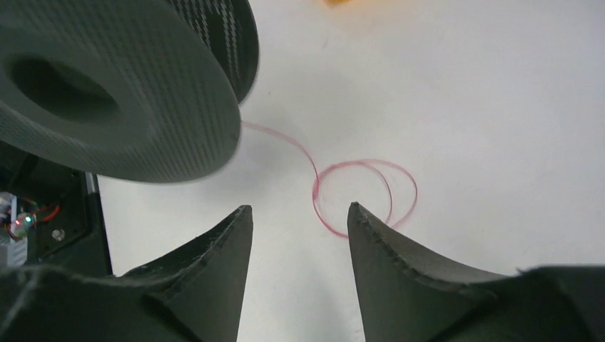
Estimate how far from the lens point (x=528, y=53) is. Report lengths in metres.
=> roughly 0.378m
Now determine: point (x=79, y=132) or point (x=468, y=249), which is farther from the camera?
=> point (x=468, y=249)
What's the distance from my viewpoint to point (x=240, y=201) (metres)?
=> roughly 0.362m
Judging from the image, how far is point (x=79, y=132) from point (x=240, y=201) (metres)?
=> roughly 0.184m
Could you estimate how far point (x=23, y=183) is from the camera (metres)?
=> roughly 0.383m
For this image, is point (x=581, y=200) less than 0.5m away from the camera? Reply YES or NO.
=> YES
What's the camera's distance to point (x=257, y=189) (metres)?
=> roughly 0.365m
